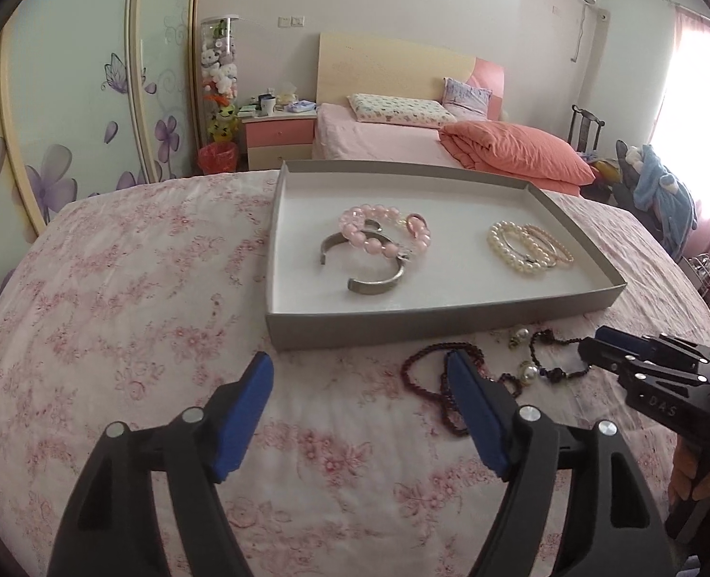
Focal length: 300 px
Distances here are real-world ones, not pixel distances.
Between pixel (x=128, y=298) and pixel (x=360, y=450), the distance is 204 mm.
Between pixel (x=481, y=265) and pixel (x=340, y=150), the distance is 1139 mm.
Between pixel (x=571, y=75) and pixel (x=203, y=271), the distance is 3406 mm.
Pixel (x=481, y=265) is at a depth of 245 mm.
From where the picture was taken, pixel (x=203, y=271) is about 212 mm away.
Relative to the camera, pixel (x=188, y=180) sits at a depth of 319 mm.
